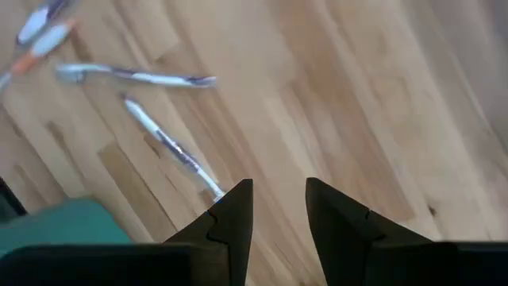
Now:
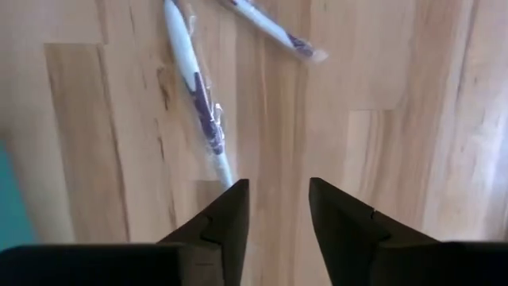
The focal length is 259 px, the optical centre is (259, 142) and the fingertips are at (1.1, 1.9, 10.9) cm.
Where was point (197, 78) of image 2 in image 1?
[159, 133]
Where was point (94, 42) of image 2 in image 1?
[111, 140]
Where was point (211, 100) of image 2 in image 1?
[175, 141]
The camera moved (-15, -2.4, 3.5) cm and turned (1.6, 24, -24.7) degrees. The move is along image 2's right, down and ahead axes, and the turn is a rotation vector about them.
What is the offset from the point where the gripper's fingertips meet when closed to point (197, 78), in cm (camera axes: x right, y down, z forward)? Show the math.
Match in image 1: (159, 133)
Lens distortion: small
Without the rotation = (159, 133) rotated by (-1.6, -24, 24.7) degrees = (22, 57)
Disparity in x = 22 − 197 = -175 px
Pixels from centre = 22 − 259 = -237 px
Depth = (focal length × move right − pixels from centre × move ahead) / disparity = (259 × (-15) − (-237) × 3.5) / (-175) = (-3885 − (-829.5)) / (-175) = -3055.5 / (-175) = 17.5 cm
Right of the camera = (x − centre x) × depth / focal length = (197 − 259) × 17.5 / 259 = -4.2 cm
Down from the camera = (y − centre y) × depth / focal length = (78 − 142) × 17.5 / 259 = -4.3 cm
From the fingertips = (right, down, depth) − fingertips = (-4.2, -4.3, 17.5) − (1.1, 1.9, 10.9) = (-5.3, -6.2, 6.6) cm
Would closing now pinch that exact spot? no
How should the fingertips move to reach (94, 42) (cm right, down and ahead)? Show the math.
Match in image 1: (111, 140)
Lens distortion: small
Without the rotation = (111, 140) rotated by (-1.6, -24, 24.7) degrees = (-65, 29)
Disparity in x = -65 − 94 = -159 px
Pixels from centre = -65 − 259 = -324 px
Depth = (focal length × move right − pixels from centre × move ahead) / disparity = (259 × (-15) − (-324) × 3.5) / (-159) = (-3885 − (-1134)) / (-159) = -2751 / (-159) = 17.3 cm
Right of the camera ≈ -11.2 cm
Down from the camera ≈ -6.8 cm
From the fingertips = (right, down, depth) − fingertips = (-11.2, -6.8, 17.3) − (1.1, 1.9, 10.9) = (-12.3, -8.7, 6.4) cm
Would closing now pinch that exact spot? no
